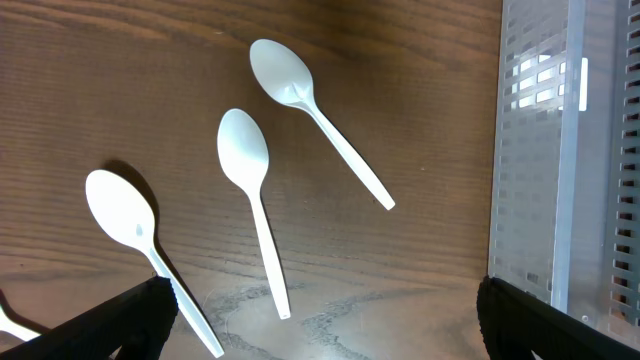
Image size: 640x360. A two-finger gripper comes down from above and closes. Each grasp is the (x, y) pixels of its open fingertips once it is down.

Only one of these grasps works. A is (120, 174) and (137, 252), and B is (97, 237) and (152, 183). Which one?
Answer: B

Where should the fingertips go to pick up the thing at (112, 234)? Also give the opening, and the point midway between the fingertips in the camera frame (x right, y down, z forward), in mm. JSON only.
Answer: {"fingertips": [[99, 241], [157, 185]], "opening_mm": 60, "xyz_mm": [-146, 25, 244]}

